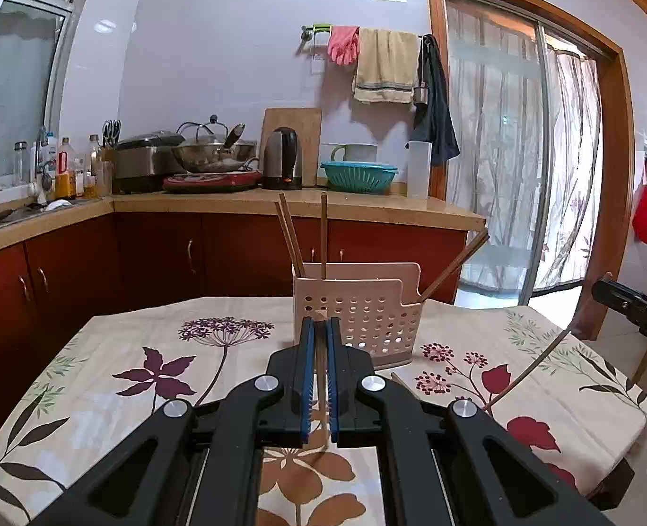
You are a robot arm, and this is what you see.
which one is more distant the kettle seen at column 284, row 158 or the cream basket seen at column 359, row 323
That would be the kettle.
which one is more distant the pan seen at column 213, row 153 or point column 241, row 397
That would be the pan seen at column 213, row 153.
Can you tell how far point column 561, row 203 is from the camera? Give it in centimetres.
I'd say 134.6 centimetres.
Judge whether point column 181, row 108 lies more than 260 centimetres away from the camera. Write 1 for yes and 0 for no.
0
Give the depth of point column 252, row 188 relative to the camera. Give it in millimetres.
That's 1005 millimetres.
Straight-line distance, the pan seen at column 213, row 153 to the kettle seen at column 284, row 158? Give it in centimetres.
About 24.6 centimetres, straight-line.
